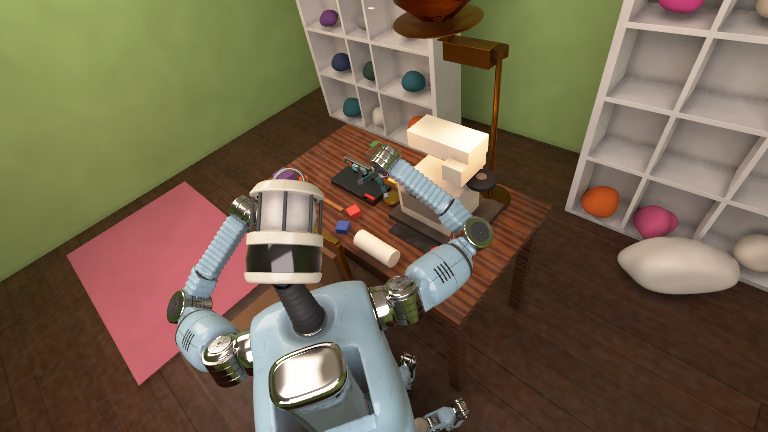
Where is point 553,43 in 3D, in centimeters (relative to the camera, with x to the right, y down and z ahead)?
(109.1, -111.0, 237.6)

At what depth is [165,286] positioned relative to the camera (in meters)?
2.44

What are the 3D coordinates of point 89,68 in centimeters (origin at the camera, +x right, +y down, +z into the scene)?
(-208.4, -104.4, 261.3)

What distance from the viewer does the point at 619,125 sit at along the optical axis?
2.05 metres

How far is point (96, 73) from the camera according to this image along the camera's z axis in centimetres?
265.3

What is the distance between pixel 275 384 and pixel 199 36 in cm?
327.2

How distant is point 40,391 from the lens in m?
2.07

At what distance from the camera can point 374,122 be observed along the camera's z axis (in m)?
3.24

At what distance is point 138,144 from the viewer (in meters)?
3.04

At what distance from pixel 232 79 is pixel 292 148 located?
0.84 meters

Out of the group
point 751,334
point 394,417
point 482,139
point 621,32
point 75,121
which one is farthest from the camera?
point 75,121

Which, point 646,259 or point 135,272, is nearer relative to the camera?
point 646,259

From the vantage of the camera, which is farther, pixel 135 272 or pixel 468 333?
pixel 135 272

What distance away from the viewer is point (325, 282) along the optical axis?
1.55m

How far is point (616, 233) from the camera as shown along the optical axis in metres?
2.20

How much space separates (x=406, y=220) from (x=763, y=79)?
1.60m

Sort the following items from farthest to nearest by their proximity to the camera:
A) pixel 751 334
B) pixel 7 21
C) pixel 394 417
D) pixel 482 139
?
pixel 7 21
pixel 751 334
pixel 482 139
pixel 394 417

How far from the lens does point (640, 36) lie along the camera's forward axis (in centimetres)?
173.0

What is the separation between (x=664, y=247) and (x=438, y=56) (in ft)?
5.43

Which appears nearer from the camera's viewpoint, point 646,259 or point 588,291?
point 646,259

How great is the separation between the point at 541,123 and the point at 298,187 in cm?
259.9

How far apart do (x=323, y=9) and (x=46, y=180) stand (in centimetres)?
247.5

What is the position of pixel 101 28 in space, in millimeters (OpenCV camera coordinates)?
(-1968, -1306, 2572)
